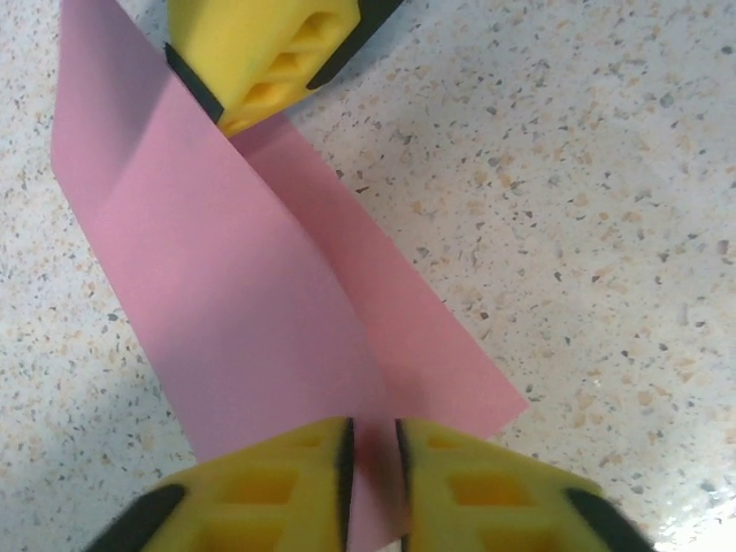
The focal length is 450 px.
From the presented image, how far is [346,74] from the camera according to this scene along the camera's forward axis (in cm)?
15.1

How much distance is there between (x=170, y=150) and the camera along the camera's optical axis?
0.419ft

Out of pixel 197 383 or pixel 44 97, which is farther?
pixel 44 97

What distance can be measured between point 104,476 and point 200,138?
0.129m

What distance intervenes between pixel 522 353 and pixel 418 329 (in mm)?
29

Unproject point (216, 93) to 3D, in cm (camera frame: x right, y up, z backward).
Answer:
(-3.6, 4.3, -10.5)

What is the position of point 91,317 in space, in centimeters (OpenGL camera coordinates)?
(-10.9, -1.7, -17.5)

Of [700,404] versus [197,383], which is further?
[197,383]

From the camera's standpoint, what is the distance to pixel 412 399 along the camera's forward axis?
0.127m

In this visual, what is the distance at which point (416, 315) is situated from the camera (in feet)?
0.428

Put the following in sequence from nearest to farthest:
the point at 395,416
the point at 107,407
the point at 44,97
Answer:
the point at 395,416, the point at 107,407, the point at 44,97

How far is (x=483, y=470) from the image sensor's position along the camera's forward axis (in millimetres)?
68

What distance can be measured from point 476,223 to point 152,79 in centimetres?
10.0

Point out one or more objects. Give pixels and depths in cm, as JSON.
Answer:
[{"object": "thin matte paper sheet", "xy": [230, 345], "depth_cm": 13.7}, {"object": "counter", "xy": [598, 230], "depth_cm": 11.7}]

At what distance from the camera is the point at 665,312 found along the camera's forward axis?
0.109 m

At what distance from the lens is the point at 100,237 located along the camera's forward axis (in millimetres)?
174

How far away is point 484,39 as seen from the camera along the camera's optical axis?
0.446 ft

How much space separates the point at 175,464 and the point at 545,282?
134 mm
